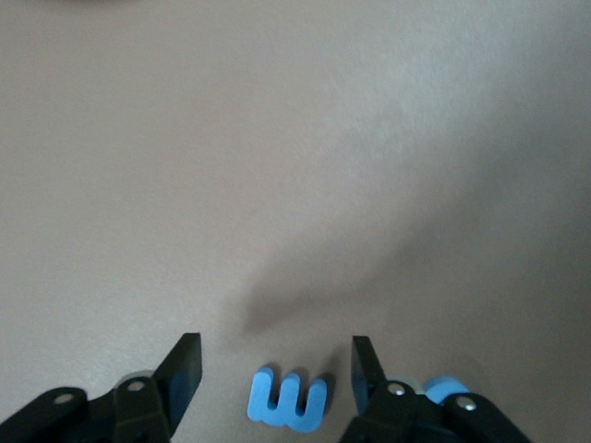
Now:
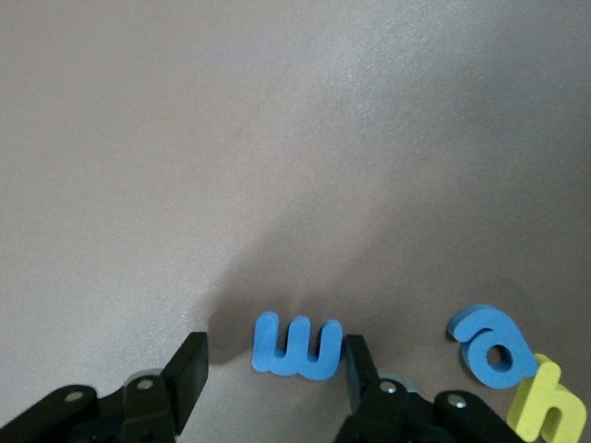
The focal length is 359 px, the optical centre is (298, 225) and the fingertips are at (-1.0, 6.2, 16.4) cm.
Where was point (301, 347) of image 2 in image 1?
[291, 402]
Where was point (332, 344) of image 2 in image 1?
[318, 400]
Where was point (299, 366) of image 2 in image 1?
[288, 419]
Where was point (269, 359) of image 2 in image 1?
[262, 410]
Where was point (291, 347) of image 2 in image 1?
[282, 401]
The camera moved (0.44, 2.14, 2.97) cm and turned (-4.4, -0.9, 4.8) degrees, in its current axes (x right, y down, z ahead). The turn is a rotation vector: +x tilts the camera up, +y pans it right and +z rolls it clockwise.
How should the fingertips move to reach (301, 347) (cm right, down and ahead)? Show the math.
In image 1: (291, 402)
Lens distortion: small
Without the rotation = (291, 402) rotated by (4.4, 0.9, -4.8) degrees = (310, 369)
Parallax in y = 369 − 347 = 22 px
Pixels from centre = 369 − 225 = 144 px
Depth = (focal length × move down − pixels from centre × move ahead) ÷ parallax = (359 × 2.14 − 144 × 2.97) ÷ 22 = (768.26 − 427.68) ÷ 22 = 340.58 ÷ 22 = 15.5 cm
Right of the camera = (x − centre x) × depth ÷ focal length = (301 − 298) × 15.5 ÷ 359 = 0.1 cm
Down from the camera = (y − centre y) × depth ÷ focal length = (347 − 225) × 15.5 ÷ 359 = 5.3 cm
Offset = (right, down, depth) − fingertips = (0.1, 5.3, 15.5) − (-1.0, 6.2, 16.4) = (1.1, -0.9, -0.9) cm
Between the fingers? yes
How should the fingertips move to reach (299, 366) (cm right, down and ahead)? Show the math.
In image 1: (288, 419)
Lens distortion: small
Without the rotation = (288, 419) rotated by (4.4, 0.9, -4.8) degrees = (308, 385)
Parallax in y = 385 − 366 = 19 px
Pixels from centre = 385 − 225 = 160 px
Depth = (focal length × move down − pixels from centre × move ahead) ÷ parallax = (359 × 2.14 − 160 × 2.97) ÷ 19 = (768.26 − 475.2) ÷ 19 = 293.06 ÷ 19 = 15.4 cm
Right of the camera = (x − centre x) × depth ÷ focal length = (299 − 298) × 15.4 ÷ 359 = 0.0 cm
Down from the camera = (y − centre y) × depth ÷ focal length = (366 − 225) × 15.4 ÷ 359 = 6.0 cm
Offset = (right, down, depth) − fingertips = (0.0, 6.0, 15.4) − (-1.0, 6.2, 16.4) = (1.0, -0.2, -1.0) cm
Between the fingers? yes
